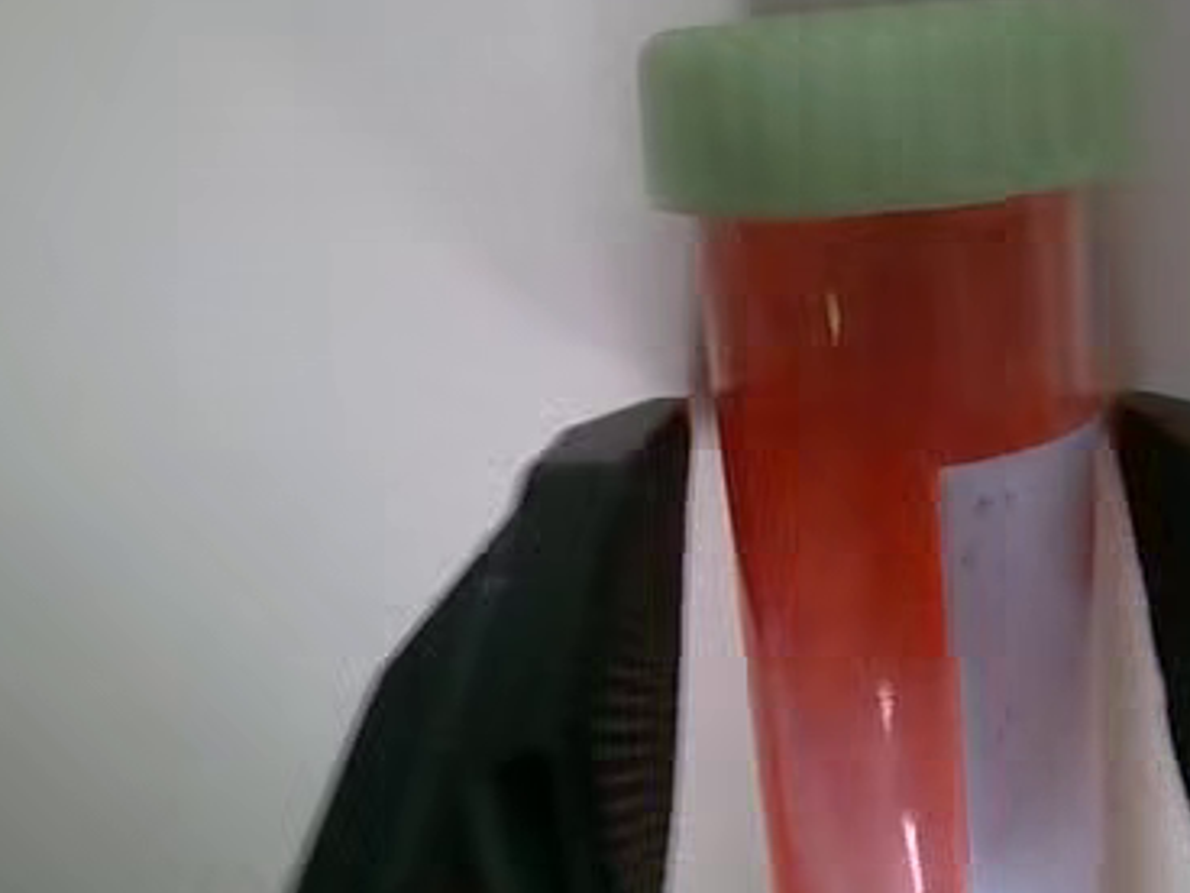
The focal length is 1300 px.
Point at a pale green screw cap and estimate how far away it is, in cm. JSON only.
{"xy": [945, 105], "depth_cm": 8.6}
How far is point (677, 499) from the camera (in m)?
0.10
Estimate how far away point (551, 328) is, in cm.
10.8
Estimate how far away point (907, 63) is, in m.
0.09
